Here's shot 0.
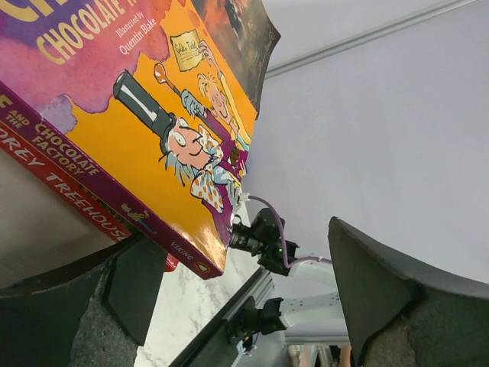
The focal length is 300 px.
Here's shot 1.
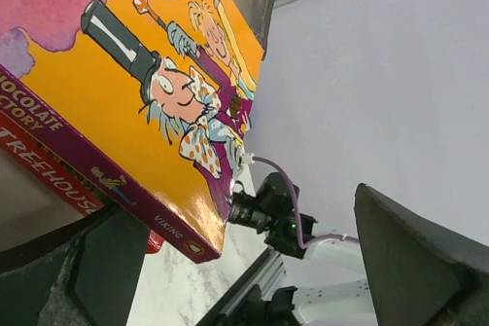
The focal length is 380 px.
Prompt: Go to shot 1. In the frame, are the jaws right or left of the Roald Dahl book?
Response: right

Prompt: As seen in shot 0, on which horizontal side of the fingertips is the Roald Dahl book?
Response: left

